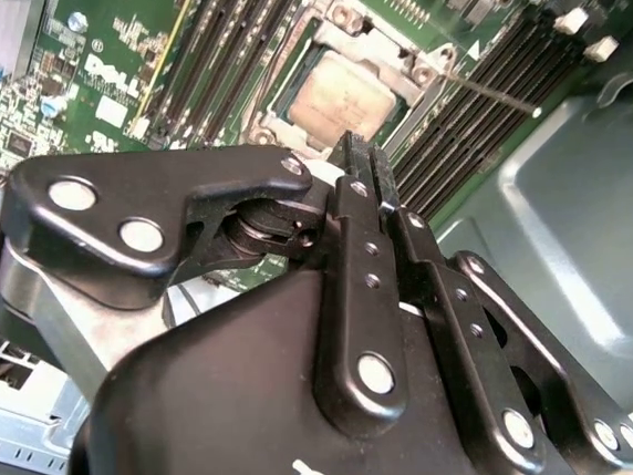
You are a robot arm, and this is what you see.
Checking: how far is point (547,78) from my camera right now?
8.3 inches.
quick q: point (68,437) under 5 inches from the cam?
No.
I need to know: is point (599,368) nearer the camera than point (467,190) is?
Yes.
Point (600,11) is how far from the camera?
7.7 inches.
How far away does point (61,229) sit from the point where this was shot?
2.6 inches.
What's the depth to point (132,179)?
3.2 inches.
